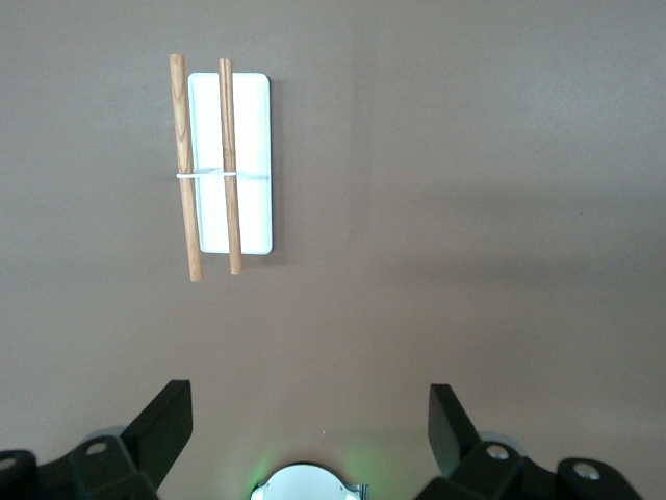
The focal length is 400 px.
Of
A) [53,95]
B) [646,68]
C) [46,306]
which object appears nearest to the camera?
[646,68]

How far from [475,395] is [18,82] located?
78.9cm

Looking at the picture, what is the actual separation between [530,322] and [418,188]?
260 mm

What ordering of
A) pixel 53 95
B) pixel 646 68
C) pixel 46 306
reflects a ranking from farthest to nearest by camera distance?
1. pixel 46 306
2. pixel 53 95
3. pixel 646 68

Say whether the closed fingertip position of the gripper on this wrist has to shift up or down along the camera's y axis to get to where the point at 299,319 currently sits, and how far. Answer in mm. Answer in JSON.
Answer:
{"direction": "down", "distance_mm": 35}

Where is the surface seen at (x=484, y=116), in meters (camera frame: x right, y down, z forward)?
(0.192, -0.179, 0.520)

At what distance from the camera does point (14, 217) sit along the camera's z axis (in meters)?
0.59

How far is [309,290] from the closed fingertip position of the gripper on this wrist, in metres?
0.43

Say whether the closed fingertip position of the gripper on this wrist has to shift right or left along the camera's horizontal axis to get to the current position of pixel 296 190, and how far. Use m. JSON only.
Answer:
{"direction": "left", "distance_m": 0.045}

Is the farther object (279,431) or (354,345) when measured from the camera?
(279,431)

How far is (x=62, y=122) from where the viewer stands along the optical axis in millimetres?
548

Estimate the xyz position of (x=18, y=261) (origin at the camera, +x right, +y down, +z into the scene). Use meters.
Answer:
(-0.482, 0.011, 0.605)

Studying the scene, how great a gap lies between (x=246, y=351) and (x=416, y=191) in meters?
0.35

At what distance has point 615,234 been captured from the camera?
21.68 inches

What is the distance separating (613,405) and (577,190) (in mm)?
346

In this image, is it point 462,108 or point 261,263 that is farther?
point 261,263

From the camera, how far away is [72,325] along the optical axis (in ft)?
2.06

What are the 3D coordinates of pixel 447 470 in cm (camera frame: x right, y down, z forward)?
(3.4, 6.7, 12.3)

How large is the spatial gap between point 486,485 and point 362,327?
20.27 inches

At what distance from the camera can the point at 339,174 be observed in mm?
549

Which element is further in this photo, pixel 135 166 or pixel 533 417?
pixel 533 417

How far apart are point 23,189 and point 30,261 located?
0.361 feet

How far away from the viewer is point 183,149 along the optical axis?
424 mm

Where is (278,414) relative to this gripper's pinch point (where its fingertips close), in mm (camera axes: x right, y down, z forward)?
(-84, 197, 488)

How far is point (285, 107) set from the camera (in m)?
0.53

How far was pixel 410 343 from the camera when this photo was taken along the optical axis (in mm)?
608

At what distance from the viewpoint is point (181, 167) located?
1.402ft
